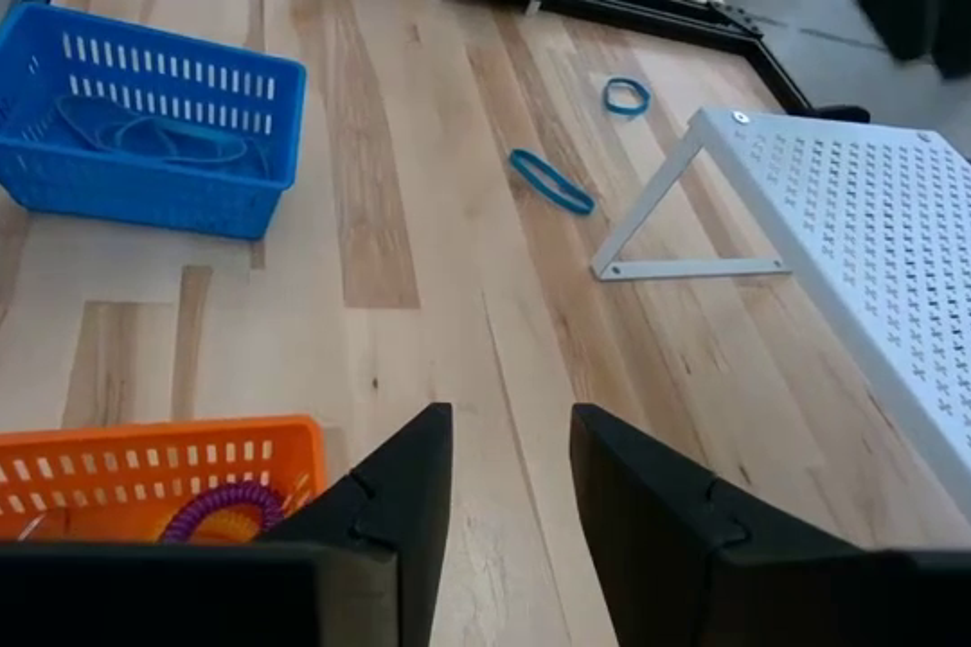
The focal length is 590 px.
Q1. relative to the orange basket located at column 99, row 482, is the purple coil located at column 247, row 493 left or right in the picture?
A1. right

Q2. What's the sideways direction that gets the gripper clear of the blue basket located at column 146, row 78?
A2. right

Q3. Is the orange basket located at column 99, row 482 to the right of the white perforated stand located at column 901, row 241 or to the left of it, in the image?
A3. left

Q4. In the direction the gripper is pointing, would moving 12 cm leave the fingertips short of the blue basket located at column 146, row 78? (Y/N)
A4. Y

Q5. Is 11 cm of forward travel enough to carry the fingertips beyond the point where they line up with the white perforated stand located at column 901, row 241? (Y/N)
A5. N

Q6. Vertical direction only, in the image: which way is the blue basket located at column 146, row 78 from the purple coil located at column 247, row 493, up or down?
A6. up

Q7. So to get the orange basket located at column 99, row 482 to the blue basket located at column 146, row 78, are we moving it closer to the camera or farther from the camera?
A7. farther

